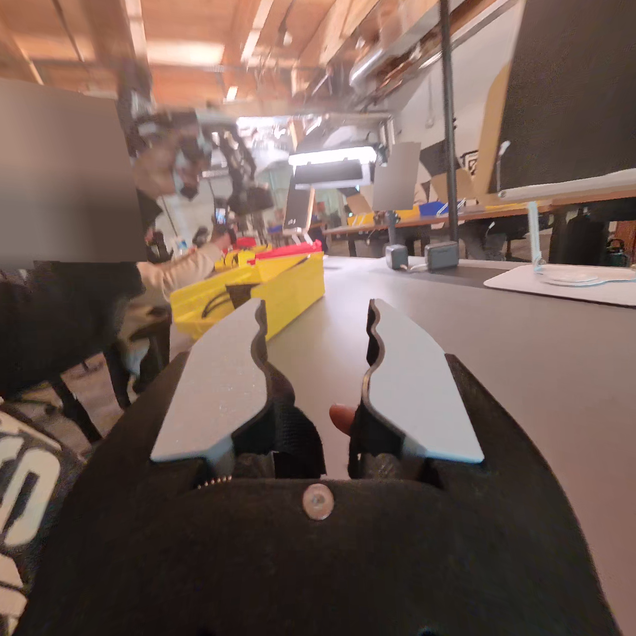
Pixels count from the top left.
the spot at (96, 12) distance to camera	2.90 m
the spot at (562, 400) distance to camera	0.23 m
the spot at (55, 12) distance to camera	2.80 m
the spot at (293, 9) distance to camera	3.45 m
